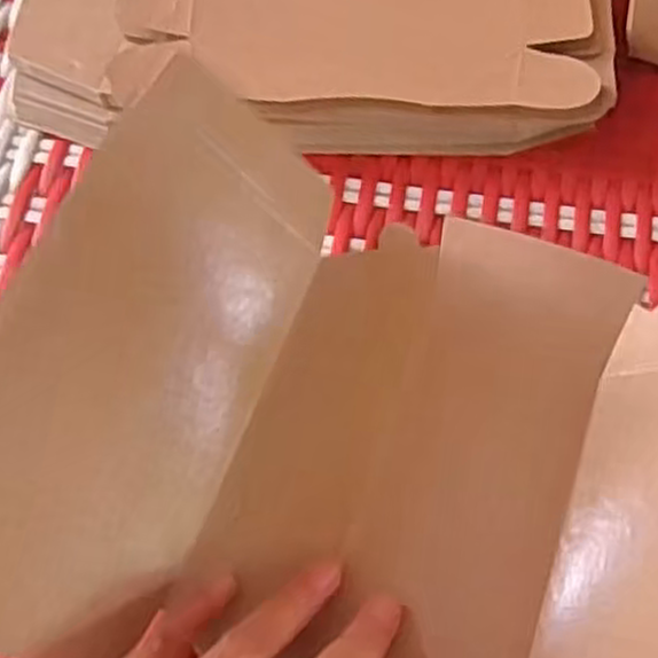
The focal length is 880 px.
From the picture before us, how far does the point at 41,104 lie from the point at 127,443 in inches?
6.50

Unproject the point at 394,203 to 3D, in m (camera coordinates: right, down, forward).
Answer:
(0.029, -0.053, 0.368)

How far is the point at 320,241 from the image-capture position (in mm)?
348

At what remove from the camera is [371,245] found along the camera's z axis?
0.356 m

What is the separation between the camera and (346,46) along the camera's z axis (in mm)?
374

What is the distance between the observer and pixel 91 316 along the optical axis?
28.9 cm

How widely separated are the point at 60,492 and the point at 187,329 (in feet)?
0.219

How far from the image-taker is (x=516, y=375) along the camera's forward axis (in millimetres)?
331

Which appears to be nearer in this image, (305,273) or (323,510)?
(323,510)

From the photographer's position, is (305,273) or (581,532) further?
(305,273)

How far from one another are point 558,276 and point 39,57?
0.231 metres

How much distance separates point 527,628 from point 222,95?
0.216 meters

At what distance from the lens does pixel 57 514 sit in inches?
11.13

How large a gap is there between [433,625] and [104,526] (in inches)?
4.43

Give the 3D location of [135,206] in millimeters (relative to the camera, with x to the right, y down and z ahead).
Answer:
(-62, -40, 299)

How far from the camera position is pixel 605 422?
315 mm

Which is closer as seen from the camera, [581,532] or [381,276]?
[581,532]

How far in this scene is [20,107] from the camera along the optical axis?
0.388 metres

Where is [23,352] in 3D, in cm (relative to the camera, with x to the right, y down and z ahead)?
(-9.0, 0.7, 27.6)

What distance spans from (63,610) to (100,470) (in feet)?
0.142

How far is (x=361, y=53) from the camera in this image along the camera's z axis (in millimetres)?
372
